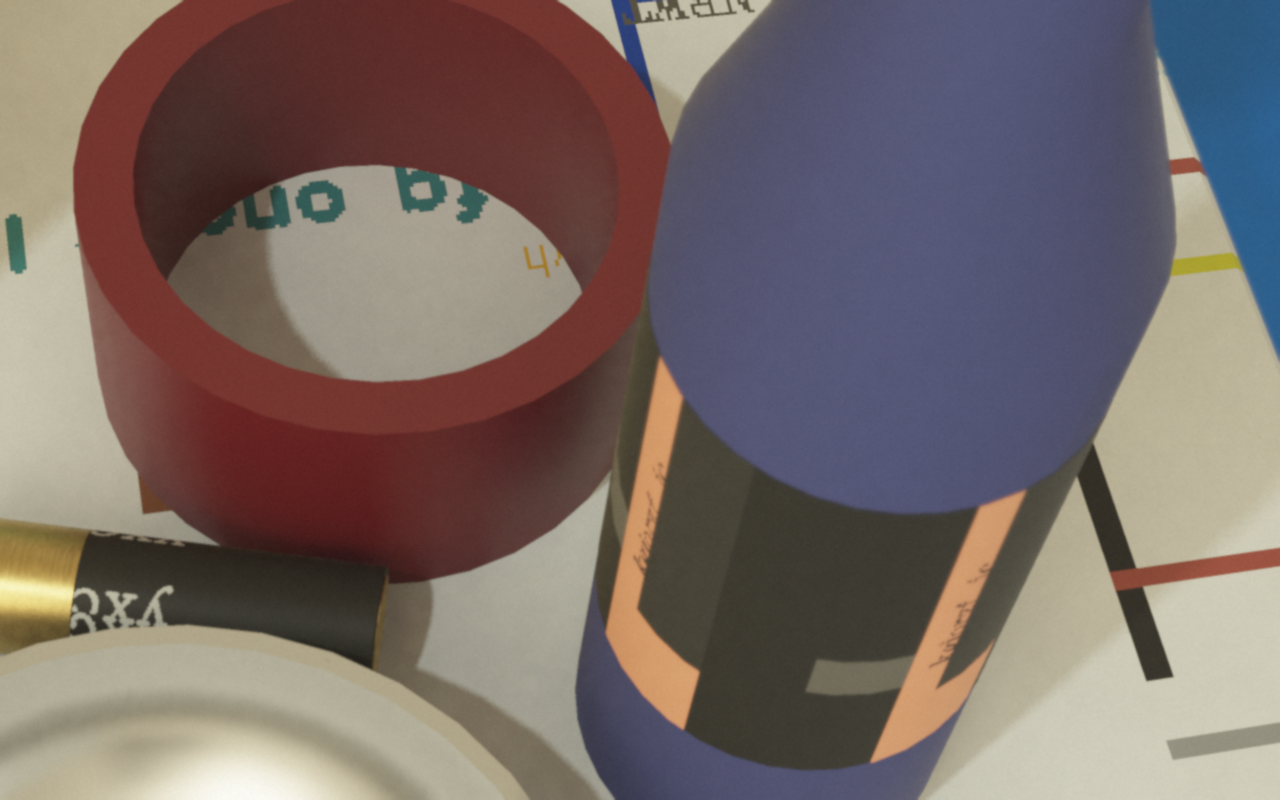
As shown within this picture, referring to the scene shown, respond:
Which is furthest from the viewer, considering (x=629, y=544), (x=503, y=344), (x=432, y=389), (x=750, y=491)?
(x=503, y=344)

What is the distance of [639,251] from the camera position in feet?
1.32

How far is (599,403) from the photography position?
0.41 meters

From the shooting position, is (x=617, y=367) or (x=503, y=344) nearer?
(x=617, y=367)

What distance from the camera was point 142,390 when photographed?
399 mm

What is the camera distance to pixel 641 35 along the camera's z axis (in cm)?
48.9

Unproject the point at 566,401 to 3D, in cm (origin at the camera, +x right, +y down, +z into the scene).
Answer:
(-1.1, 0.0, 39.5)

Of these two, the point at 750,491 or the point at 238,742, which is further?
the point at 238,742

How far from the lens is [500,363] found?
1.280 feet

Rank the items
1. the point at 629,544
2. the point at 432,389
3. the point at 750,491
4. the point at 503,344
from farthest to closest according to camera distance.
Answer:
the point at 503,344 → the point at 432,389 → the point at 629,544 → the point at 750,491

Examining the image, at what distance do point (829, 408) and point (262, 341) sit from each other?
0.18 metres

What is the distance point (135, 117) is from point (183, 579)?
0.241ft

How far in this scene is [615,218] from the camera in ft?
1.36

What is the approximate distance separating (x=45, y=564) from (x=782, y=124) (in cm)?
16.8

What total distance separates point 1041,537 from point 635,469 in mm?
53

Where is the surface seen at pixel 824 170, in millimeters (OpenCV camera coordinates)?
(19, -24, 273)

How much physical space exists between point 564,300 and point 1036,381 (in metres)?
0.18

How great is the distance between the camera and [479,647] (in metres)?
0.42

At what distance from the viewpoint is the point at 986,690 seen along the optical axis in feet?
1.39

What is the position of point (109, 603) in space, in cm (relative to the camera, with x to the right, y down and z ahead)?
(-8.1, 3.1, 39.4)

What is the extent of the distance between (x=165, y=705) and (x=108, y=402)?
63mm

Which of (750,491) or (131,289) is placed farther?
(131,289)

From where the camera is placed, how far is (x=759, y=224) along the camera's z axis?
0.28m
